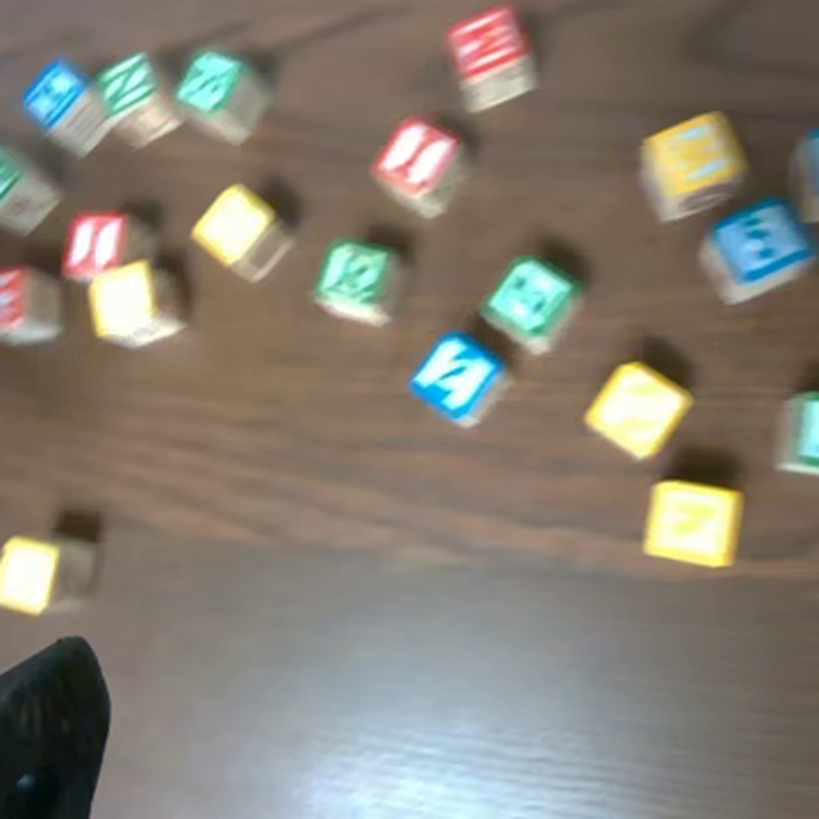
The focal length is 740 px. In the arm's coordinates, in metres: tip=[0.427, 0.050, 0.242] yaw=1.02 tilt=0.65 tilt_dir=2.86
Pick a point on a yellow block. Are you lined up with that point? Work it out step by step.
Yellow block: at (695, 515)
Spot straight below the gripper: (565, 588)
Gap right in the picture ≈ 0.054 m
Gap up in the picture ≈ 0.030 m
Picture right, in the arm's axes = (cos(yaw), sin(yaw)) = (cos(1.02), sin(1.02)) = (0.523, 0.852)
Picture up, in the arm's axes = (-sin(yaw), cos(yaw)) = (-0.852, 0.523)
Move = gap right × picture right + gap up × picture up = 0.054 × (0.523, 0.852) + 0.030 × (-0.852, 0.523) = (0.003, 0.062) m
Goal = tip + move = (0.427, 0.050) + (0.003, 0.062) = (0.430, 0.112) m
Distance to move = √(0.003² + 0.062²) = 0.062 m
Lined up (within 0.02 m)? 0.062 ≥ 0.02, so no
